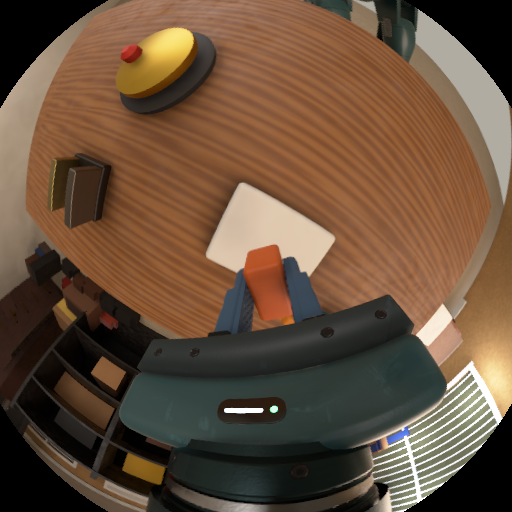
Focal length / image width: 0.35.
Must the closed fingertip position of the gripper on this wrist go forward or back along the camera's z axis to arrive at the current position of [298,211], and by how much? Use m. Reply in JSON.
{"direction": "forward", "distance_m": 0.066}

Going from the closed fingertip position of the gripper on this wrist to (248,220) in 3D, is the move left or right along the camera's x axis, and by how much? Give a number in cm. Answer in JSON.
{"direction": "left", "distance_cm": 2.0}

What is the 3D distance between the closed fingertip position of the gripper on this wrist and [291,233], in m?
0.079

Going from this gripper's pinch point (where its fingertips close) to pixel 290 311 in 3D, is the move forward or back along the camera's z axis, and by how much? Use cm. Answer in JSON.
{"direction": "back", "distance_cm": 2.0}

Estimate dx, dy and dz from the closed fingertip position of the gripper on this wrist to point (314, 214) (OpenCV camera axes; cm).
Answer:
(6.5, -6.8, 6.6)

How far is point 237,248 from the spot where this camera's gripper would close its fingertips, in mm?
82

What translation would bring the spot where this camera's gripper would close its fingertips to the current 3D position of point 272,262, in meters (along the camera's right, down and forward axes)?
(0.000, -0.010, -0.033)

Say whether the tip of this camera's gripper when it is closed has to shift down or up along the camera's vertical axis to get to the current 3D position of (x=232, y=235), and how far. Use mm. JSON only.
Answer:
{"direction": "up", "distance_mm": 39}

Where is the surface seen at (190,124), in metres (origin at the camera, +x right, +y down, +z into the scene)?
(-0.085, -0.170, 0.175)

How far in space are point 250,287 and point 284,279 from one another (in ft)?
0.080

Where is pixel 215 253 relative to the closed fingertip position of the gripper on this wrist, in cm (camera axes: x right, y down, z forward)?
(-6.3, -1.8, 7.5)

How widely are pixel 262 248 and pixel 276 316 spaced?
56 mm

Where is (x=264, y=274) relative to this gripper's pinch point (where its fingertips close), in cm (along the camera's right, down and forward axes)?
(-0.5, -0.2, -3.3)

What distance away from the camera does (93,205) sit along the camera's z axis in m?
0.193

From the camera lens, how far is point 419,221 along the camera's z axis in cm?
20.5

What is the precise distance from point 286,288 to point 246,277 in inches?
1.16

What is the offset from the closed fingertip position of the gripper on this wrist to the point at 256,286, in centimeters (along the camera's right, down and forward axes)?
(-1.0, 0.7, -2.9)

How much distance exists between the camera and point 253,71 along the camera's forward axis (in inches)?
5.56

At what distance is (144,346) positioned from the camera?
4.776 feet

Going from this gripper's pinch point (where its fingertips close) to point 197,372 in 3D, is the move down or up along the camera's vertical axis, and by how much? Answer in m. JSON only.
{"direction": "down", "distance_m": 0.027}
